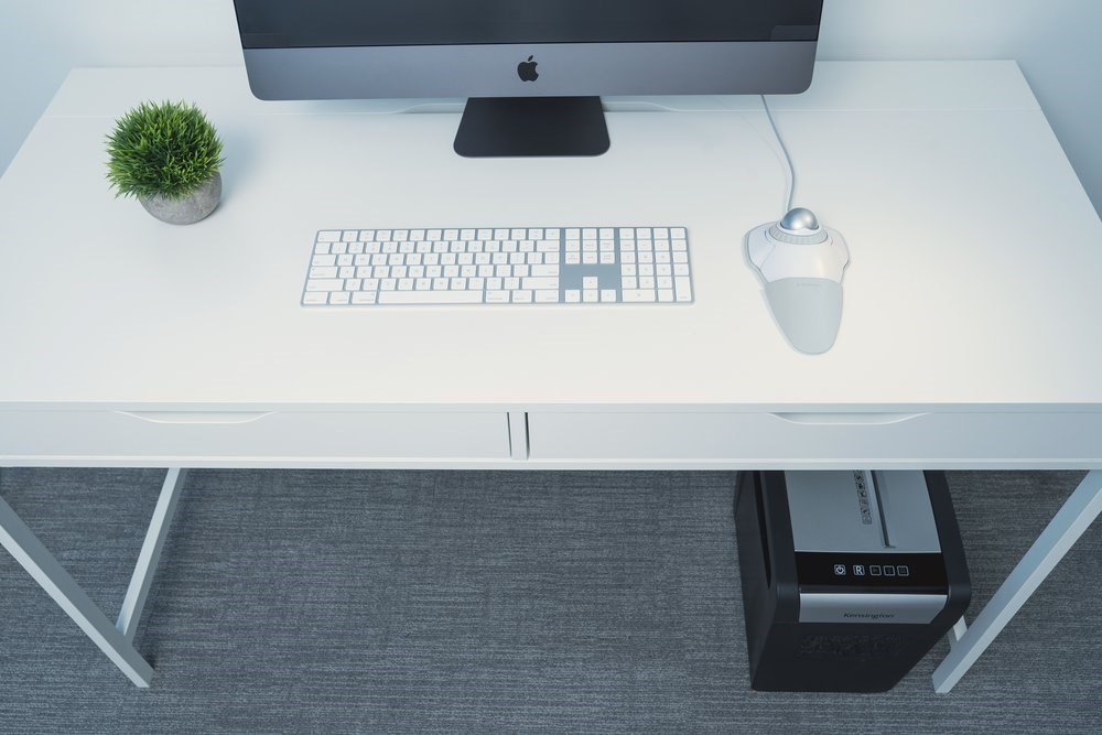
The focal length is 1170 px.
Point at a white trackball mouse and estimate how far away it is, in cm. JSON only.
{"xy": [801, 277], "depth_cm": 128.8}
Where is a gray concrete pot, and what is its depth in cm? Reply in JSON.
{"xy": [185, 204], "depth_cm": 136.7}
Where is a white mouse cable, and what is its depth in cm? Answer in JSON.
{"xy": [786, 154], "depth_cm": 146.5}
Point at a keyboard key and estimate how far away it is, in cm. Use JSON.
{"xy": [430, 298], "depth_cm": 130.0}
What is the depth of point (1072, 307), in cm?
128.0
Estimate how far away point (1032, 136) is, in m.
1.49
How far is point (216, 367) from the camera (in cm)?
125.0
